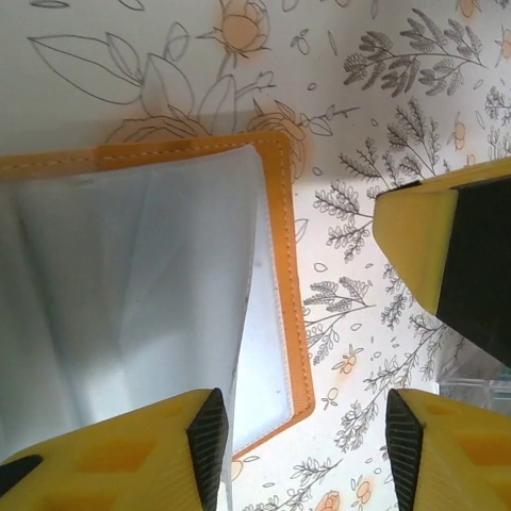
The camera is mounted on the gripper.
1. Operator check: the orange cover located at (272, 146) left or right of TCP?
left
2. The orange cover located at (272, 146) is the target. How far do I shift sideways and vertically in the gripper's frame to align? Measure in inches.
0.4 left and 1.7 up
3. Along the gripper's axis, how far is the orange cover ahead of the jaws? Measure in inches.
2.8
